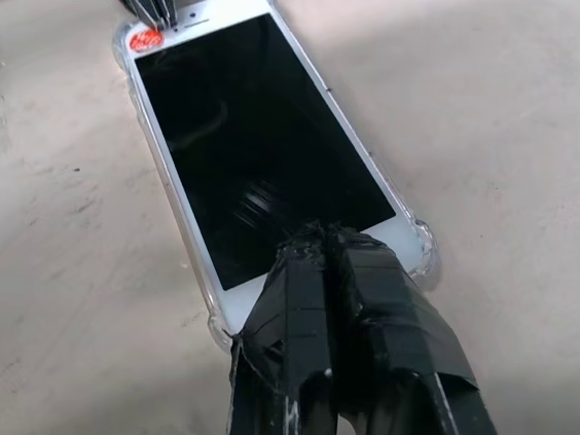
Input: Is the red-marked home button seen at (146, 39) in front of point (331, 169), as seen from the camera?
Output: no
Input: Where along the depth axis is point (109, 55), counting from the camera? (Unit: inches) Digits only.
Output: 5.1
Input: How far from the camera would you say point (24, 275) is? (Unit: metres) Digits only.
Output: 0.102
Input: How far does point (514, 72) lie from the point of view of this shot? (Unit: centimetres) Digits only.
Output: 12.0
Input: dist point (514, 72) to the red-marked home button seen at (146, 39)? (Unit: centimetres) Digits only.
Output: 11.5
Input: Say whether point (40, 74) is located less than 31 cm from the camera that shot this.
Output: yes
